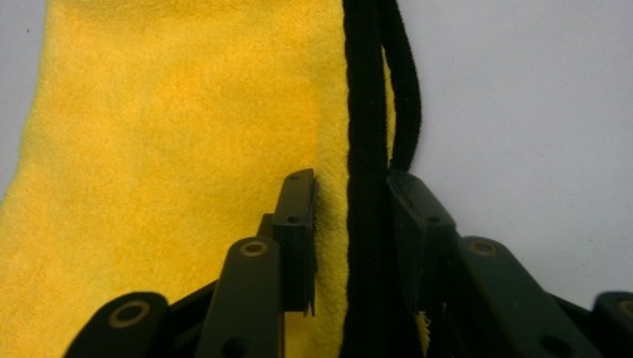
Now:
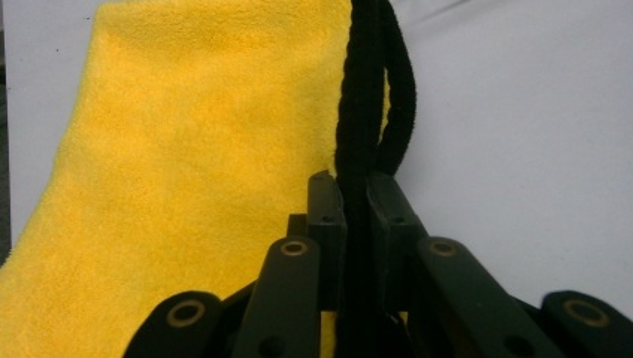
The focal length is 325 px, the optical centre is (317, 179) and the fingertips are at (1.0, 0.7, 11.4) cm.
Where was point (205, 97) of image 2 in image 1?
[172, 71]
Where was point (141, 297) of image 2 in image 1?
[107, 297]
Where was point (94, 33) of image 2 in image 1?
[49, 5]
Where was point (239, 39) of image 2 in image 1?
[208, 2]
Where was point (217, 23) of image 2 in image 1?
out of view
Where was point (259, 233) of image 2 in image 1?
[239, 225]
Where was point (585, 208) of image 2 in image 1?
[621, 179]
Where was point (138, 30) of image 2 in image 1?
[95, 0]
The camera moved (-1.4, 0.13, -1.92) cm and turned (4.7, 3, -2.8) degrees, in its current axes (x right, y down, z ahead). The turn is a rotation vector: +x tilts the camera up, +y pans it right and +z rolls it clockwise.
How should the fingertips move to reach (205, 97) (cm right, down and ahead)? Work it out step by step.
In image 1: (172, 71)
Lens distortion: small
With the camera's turn undone = (172, 71) rotated by (-4.7, -3, 2.8) degrees = (160, 90)
Shift in x = 160 - 205 = -45 px
Pixels from centre = 160 - 317 = -157 px
Depth = (focal length * move right - pixels from centre * move ahead) / shift = (325 * (-1.4) - (-157) * (-1.92)) / (-45) = (-455 - 301.44) / (-45) = -756.44 / (-45) = 16.8 cm
Right of the camera = (x - centre x) * depth / focal length = (205 - 317) * 16.8 / 325 = -5.8 cm
Down from the camera = (y - centre y) * depth / focal length = (97 - 179) * 16.8 / 325 = -4.2 cm
From the fingertips = (right, down, depth) - fingertips = (-5.8, -4.2, 16.8) - (1.0, 0.7, 11.4) = (-6.8, -4.9, 5.4) cm
If I closed now, would that point be between the fingertips? no
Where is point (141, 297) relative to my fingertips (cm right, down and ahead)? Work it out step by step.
In image 1: (107, 297)
Lens distortion: small
With the camera's turn undone = (107, 297) rotated by (-4.7, -3, 2.8) degrees = (68, 322)
Shift in x = 68 - 141 = -73 px
Pixels from centre = 68 - 317 = -249 px
Depth = (focal length * move right - pixels from centre * move ahead) / shift = (325 * (-1.4) - (-249) * (-1.92)) / (-73) = (-455 - 478.08) / (-73) = -933.08 / (-73) = 12.8 cm
Right of the camera = (x - centre x) * depth / focal length = (141 - 317) * 12.8 / 325 = -6.9 cm
Down from the camera = (y - centre y) * depth / focal length = (297 - 179) * 12.8 / 325 = 4.6 cm
From the fingertips = (right, down, depth) - fingertips = (-6.9, 4.6, 12.8) - (1.0, 0.7, 11.4) = (-7.9, 3.9, 1.4) cm
If I closed now, would that point be between the fingertips? no
